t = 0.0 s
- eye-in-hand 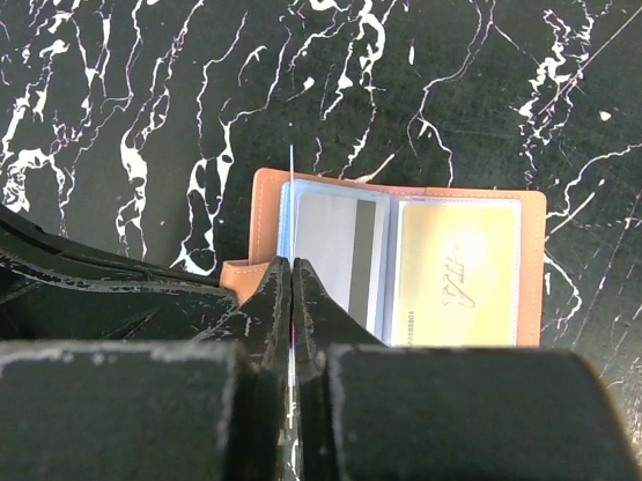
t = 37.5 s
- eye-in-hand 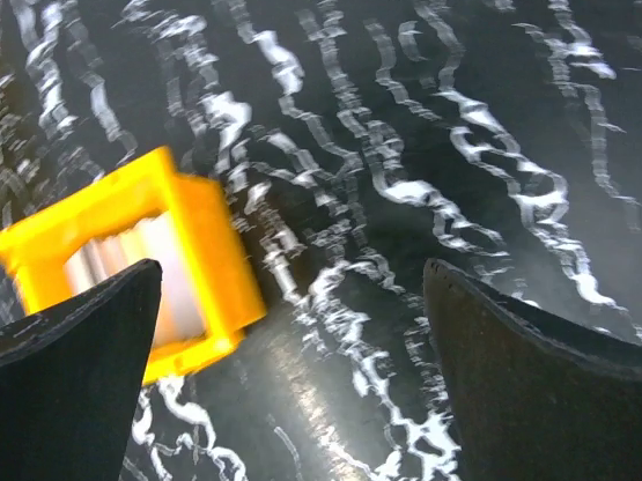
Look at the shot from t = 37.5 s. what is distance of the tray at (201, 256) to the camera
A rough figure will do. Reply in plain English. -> Depth: 25 centimeters.
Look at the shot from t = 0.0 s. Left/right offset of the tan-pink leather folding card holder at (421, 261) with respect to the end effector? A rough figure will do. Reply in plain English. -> Best guess: 6 centimeters right.
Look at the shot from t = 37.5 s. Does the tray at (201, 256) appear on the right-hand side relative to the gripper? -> Nope
